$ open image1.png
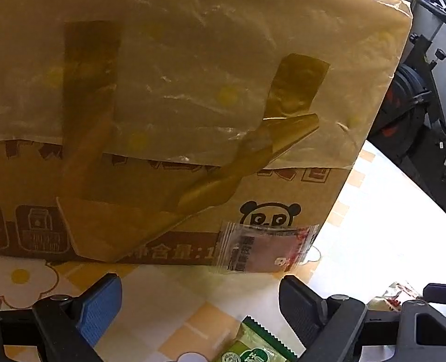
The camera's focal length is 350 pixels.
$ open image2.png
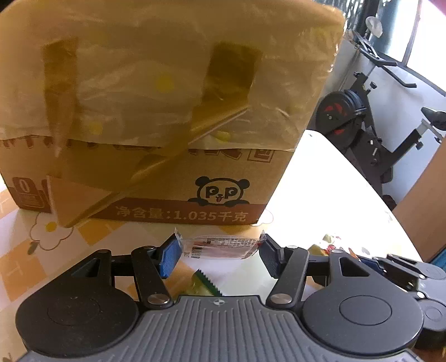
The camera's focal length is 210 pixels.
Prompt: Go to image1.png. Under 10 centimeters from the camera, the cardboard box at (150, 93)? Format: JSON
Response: {"answer": false}

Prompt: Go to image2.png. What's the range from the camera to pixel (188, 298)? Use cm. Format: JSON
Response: {"answer_cm": 6.1}

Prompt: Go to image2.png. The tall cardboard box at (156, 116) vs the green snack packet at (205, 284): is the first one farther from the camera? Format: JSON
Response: {"answer": false}

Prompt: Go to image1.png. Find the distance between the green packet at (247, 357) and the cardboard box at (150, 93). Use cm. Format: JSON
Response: {"answer_cm": 15.6}

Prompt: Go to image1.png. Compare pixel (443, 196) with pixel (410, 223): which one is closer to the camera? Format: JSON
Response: {"answer": "pixel (410, 223)"}

